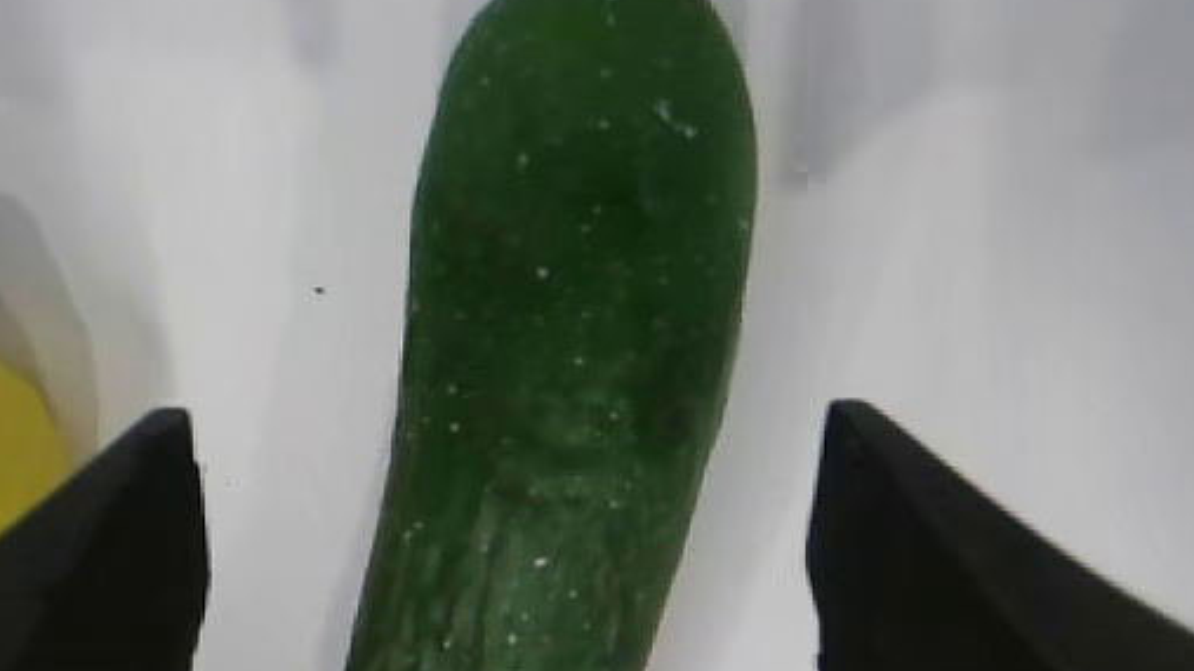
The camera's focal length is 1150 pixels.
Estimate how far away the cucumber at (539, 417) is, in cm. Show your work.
Actual span ≈ 4.0 cm
Endpoints: (398, 390), (710, 450)
Span in pixels = √((710 − 398)² + (450 − 390)²) = 318 px
Depth = focal length × actual span ÷ span in pixels = 1150 × 4.0 ÷ 318 = 14.5 cm
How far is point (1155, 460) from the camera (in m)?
0.160
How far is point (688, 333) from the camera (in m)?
0.134
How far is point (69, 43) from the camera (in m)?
0.188
